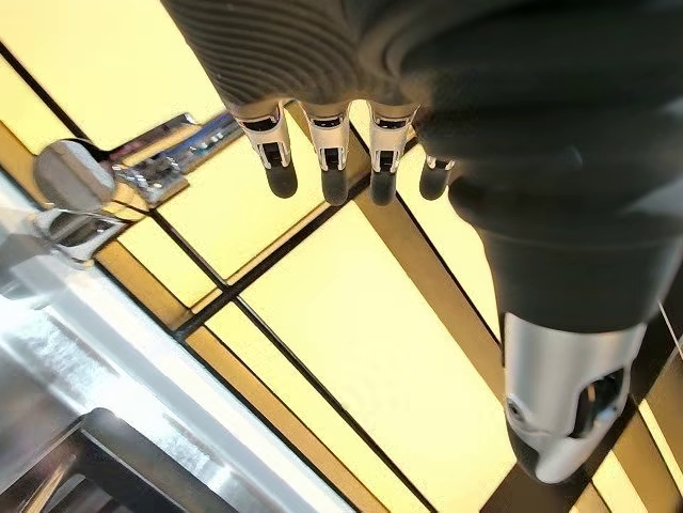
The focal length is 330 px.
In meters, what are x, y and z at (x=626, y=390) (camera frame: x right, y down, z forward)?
(0.059, 0.024, 0.070)

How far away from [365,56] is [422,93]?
0.047 ft

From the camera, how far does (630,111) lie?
47 millimetres

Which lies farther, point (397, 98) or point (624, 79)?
point (397, 98)

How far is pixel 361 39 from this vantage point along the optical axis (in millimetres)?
57

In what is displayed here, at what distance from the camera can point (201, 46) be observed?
0.220 feet

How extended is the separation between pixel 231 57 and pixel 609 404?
10.4 cm

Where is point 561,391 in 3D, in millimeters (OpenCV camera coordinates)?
(42, 23, 66)

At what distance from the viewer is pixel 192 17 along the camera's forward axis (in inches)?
2.39

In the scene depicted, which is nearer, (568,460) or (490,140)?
(490,140)

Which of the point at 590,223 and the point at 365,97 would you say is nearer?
the point at 590,223

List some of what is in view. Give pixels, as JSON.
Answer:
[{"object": "tap", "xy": [96, 182]}]

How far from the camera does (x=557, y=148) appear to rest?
49mm

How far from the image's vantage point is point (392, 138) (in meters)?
0.153

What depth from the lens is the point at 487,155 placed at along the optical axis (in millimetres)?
53

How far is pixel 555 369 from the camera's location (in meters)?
0.062

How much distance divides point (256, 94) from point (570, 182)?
6.8cm

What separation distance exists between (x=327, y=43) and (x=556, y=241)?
51mm
